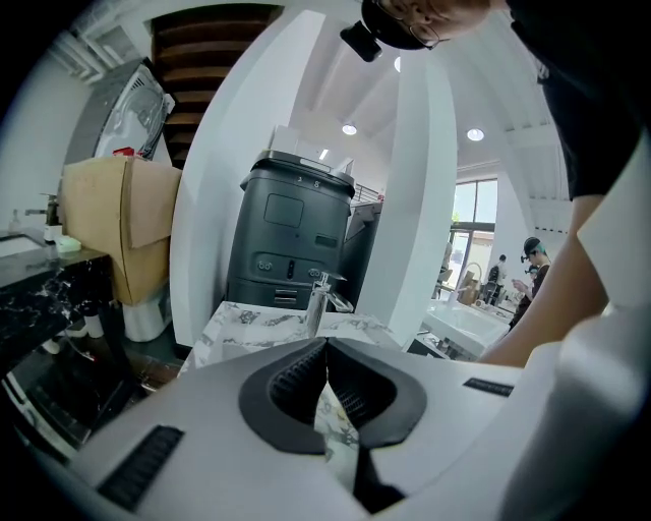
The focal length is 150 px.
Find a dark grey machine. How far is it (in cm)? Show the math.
Position in the image: (290, 244)
Endpoints: (237, 223), (344, 240)
Apparent size = √((344 − 237)² + (240 − 223)²) = 108 px
Real size ≈ 50.7 cm
Distance from the camera = focal length × real size ÷ apparent size = 150 × 50.7 ÷ 108 = 70.4 cm
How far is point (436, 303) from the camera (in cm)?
84.1
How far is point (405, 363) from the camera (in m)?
0.064
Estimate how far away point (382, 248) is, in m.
0.642
